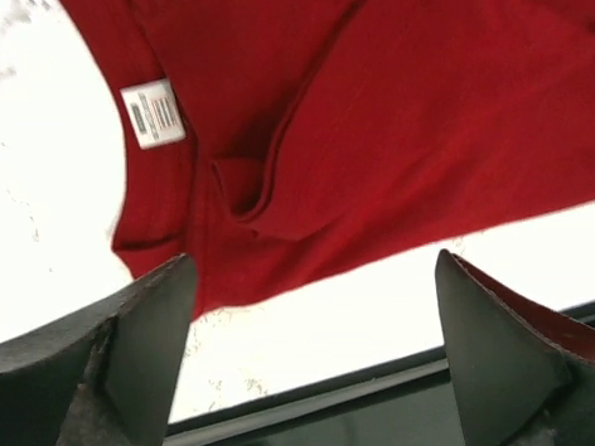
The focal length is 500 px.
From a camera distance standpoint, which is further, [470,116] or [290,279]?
[290,279]

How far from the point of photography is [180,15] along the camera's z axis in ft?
0.67

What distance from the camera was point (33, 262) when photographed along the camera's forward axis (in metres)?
0.25

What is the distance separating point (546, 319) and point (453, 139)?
6.87 inches

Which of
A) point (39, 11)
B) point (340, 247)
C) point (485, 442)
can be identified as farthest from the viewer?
point (340, 247)

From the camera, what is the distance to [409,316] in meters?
0.30

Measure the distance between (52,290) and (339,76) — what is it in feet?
0.58

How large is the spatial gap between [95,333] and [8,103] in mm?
169

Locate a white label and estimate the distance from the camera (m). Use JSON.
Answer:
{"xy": [155, 114], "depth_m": 0.223}

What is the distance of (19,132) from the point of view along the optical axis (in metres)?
0.22

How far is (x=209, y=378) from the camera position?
0.977ft

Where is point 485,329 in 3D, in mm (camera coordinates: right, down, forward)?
(39, 22, 102)

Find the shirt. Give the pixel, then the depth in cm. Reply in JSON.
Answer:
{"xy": [412, 63], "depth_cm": 22.9}

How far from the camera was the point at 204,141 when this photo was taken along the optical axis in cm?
22.6

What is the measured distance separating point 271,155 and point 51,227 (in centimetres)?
11.1

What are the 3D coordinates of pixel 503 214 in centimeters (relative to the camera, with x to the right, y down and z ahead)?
(11.9, -0.5, 27.9)

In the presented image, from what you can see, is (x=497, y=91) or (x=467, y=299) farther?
(x=497, y=91)

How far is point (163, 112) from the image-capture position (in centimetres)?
22.3

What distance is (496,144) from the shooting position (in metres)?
0.26
